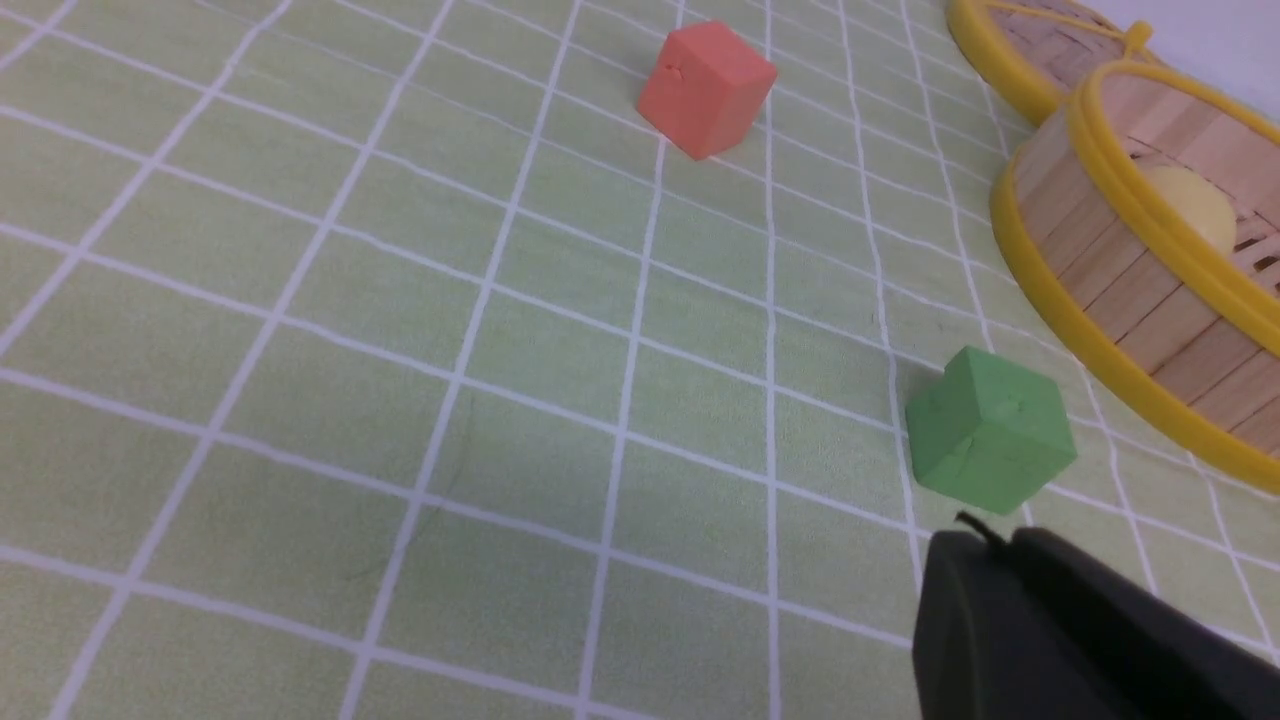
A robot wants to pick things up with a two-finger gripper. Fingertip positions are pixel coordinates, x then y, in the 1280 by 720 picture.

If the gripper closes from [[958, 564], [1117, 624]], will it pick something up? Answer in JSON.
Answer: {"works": false, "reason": "misses"}

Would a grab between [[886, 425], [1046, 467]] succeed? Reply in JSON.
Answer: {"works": true}

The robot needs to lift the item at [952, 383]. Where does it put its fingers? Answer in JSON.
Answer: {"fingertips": [[860, 391], [1078, 539]]}

